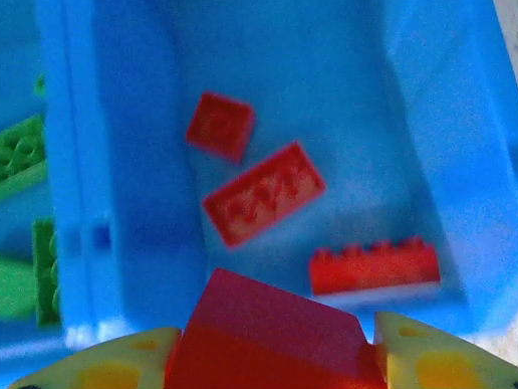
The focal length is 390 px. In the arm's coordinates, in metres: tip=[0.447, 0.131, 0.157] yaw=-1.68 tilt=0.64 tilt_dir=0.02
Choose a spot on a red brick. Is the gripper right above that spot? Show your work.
Red brick: at (266, 372)
Going straight down, the gripper lands at: (273, 341)
Gap right in the picture ≈ 0.001 m
Gap up in the picture ≈ 0.000 m
Picture right, in the arm's axes = (cos(yaw), sin(yaw)) = (cos(-1.68), sin(-1.68)) = (-0.109, -0.994)
Picture up, in the arm's axes = (-sin(yaw), cos(yaw)) = (0.994, -0.109)
Move = gap right · picture right + gap up · picture up = 0.001 · (-0.109, -0.994) + 0.000 · (0.994, -0.109) = (0.000, -0.001) m
Target = tip + move = (0.447, 0.131) + (0.000, -0.001) = (0.447, 0.130) m
Distance to move = √(0.000² + (-0.001)²) = 0.001 m
Lined up (within 0.02 m)? 0.001 < 0.02, so yes
